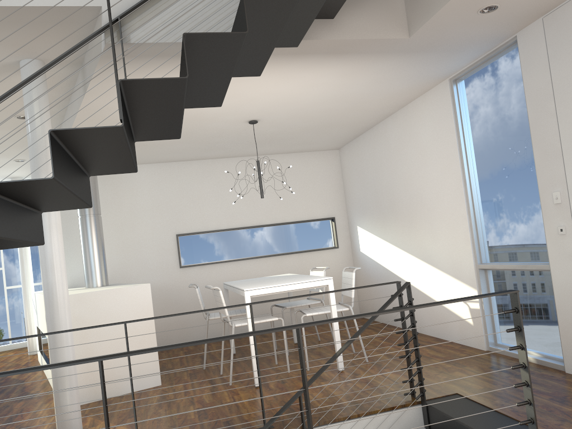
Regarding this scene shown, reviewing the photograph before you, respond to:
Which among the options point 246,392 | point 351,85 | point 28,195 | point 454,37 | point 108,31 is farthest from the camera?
point 351,85

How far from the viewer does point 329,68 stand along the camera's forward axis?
3.45 meters

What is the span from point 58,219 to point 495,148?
3.09 meters

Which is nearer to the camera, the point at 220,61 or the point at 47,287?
the point at 220,61

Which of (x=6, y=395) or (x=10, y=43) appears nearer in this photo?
(x=10, y=43)

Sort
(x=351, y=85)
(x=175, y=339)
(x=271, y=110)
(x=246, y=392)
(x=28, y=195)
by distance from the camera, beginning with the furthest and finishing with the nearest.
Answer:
(x=175, y=339) > (x=271, y=110) > (x=351, y=85) > (x=246, y=392) > (x=28, y=195)

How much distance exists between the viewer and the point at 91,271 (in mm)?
4881

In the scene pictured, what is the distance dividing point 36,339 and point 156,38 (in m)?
4.70

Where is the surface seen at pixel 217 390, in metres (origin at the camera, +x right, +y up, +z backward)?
(-0.51, -1.22, -3.72)

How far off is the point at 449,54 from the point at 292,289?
203cm

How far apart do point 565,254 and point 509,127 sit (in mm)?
988

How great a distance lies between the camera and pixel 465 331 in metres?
4.15

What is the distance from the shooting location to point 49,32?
9.41 feet

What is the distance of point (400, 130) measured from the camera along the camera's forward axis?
15.9 feet

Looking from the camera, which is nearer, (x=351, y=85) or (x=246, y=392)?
(x=246, y=392)

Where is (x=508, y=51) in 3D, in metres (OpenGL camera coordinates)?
(1.53, 1.21, -3.40)

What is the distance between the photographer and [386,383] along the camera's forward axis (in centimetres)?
337

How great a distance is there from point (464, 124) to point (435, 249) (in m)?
1.14

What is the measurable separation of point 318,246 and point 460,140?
283 centimetres

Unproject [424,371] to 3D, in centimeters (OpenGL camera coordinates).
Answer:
(99, -103, -354)

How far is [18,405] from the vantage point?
158 inches

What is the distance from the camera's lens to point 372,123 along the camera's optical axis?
5242 millimetres

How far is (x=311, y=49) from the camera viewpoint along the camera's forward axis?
3081 millimetres
